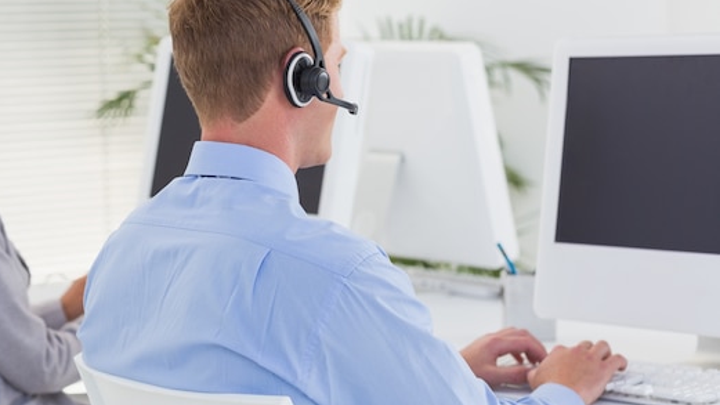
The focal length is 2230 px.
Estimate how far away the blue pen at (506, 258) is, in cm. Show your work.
Opposite edges: (500, 243), (513, 275)
Real size across the view ≈ 5.2 cm
Size in the image = √((513 − 500)² + (275 − 243)²) = 35 px
Distance from the camera = focal length × real size / size in the image = 2230 × 5.2 / 35 = 331.3 cm
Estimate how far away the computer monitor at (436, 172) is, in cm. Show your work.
Opposite edges: (413, 42), (454, 263)
Real size across the view ≈ 37.1 cm
Size in the image = √((454 − 413)² + (263 − 42)²) = 225 px
Distance from the camera = focal length × real size / size in the image = 2230 × 37.1 / 225 = 367.7 cm
